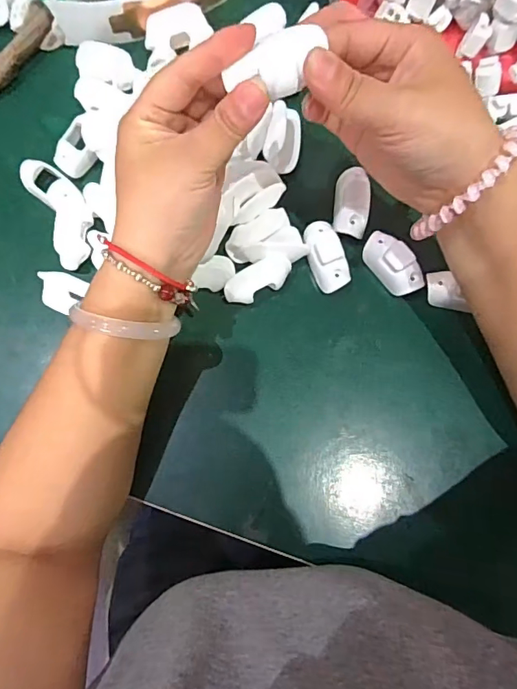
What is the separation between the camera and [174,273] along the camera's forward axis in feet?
0.909

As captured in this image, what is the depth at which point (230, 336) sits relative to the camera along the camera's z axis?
0.354 meters

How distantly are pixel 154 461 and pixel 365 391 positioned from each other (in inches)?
6.60

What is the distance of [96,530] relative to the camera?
29.9 centimetres

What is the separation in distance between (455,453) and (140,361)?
23.7 centimetres

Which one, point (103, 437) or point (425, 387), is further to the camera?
point (425, 387)

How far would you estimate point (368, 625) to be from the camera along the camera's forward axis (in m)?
0.229

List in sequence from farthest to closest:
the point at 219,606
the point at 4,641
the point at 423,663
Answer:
the point at 219,606 > the point at 4,641 > the point at 423,663

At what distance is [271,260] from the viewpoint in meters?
0.342

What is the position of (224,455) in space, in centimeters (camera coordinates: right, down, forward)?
(-2.5, 8.3, 33.9)

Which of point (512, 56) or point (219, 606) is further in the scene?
point (512, 56)

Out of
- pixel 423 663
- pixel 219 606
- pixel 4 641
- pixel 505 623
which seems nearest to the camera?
pixel 423 663

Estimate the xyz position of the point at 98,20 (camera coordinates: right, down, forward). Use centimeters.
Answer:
(-12.7, -25.3, 37.8)

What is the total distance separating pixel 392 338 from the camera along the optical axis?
357 mm

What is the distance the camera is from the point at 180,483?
0.333m

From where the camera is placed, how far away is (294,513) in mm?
332

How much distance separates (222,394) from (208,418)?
21 millimetres

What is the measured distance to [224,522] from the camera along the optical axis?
32.9cm

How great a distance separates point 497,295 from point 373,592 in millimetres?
184

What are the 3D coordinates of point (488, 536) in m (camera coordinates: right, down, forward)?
(0.158, 0.133, 0.317)

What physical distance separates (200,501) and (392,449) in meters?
0.148

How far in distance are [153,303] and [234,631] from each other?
0.194 metres
